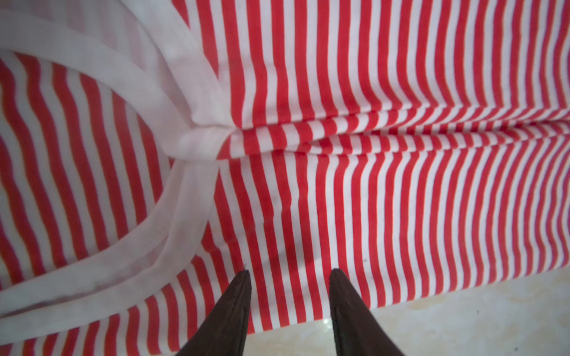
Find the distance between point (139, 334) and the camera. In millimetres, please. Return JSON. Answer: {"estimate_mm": 102}
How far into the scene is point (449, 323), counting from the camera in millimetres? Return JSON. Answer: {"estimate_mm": 142}
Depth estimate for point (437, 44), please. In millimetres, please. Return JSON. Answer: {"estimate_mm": 93}
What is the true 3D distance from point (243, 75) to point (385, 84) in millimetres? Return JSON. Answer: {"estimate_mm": 66}
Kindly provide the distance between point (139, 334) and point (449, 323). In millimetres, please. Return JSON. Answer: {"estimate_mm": 197}
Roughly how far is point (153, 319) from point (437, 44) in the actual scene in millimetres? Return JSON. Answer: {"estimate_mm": 189}
